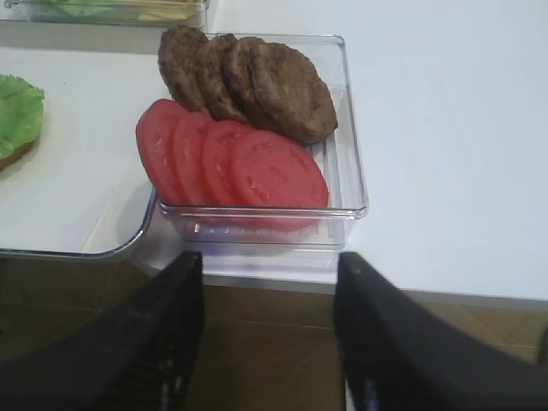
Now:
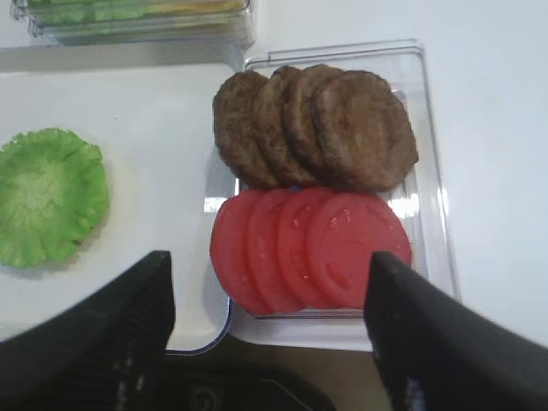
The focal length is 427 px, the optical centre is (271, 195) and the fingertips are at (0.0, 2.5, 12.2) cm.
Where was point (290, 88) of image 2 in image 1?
[231, 47]
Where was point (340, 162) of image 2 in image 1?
[269, 95]
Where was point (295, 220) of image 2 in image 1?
[222, 140]
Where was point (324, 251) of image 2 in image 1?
[247, 166]
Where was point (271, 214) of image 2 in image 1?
[199, 132]
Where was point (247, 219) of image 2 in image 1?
[177, 120]
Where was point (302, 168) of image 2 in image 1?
[235, 107]
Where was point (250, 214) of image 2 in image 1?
[180, 117]
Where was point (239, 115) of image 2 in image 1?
[184, 49]
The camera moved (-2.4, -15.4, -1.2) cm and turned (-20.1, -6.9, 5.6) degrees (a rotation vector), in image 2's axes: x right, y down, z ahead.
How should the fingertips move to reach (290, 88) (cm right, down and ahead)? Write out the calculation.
In image 1: (231, 47)
Lens distortion: small
Corrected for the turn = (231, 47) rotated by (20.1, 6.9, -5.6) degrees = (254, -148)
Parallax in y = -148 - 88 = -236 px
Pixels from centre = -148 - 195 = -343 px
Depth = (focal length * move down - pixels from centre * move ahead) / parallax = (427 * (-15.4) - (-343) * (-1.2)) / (-236) = (-6575.8 - 411.6) / (-236) = -6987.4 / (-236) = 29.6 cm
Right of the camera = (x - centre x) * depth / focal length = (290 - 271) * 29.6 / 427 = 1.3 cm
Down from the camera = (y - centre y) * depth / focal length = (88 - 195) * 29.6 / 427 = -7.4 cm
Offset = (right, down, depth) - fingertips = (1.3, -7.4, 29.6) - (0.0, 2.5, 12.2) = (1.3, -9.9, 17.4) cm
Between the fingers? no
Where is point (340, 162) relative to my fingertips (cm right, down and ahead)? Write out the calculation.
In image 1: (269, 95)
Lens distortion: small
Corrected for the turn = (269, 95) rotated by (20.1, 6.9, -5.6) degrees = (305, -88)
Parallax in y = -88 - 162 = -250 px
Pixels from centre = -88 - 195 = -283 px
Depth = (focal length * move down - pixels from centre * move ahead) / parallax = (427 * (-15.4) - (-283) * (-1.2)) / (-250) = (-6575.8 - 339.6) / (-250) = -6915.4 / (-250) = 27.7 cm
Right of the camera = (x - centre x) * depth / focal length = (340 - 271) * 27.7 / 427 = 4.5 cm
Down from the camera = (y - centre y) * depth / focal length = (162 - 195) * 27.7 / 427 = -2.1 cm
Offset = (right, down, depth) - fingertips = (4.5, -2.1, 27.7) - (0.0, 2.5, 12.2) = (4.5, -4.6, 15.5) cm
Between the fingers? no
